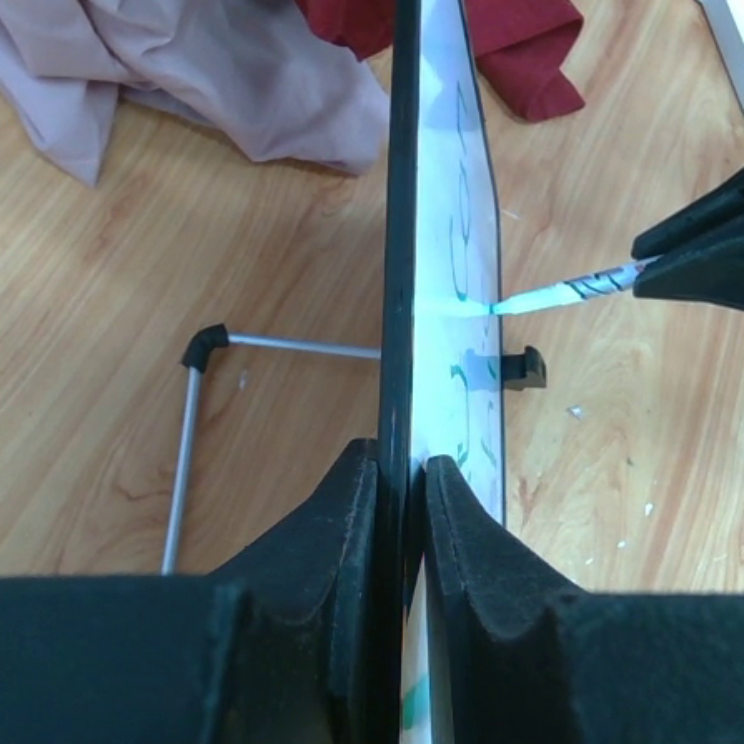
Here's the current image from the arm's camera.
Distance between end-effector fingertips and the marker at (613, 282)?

Approximately 16.7 centimetres.

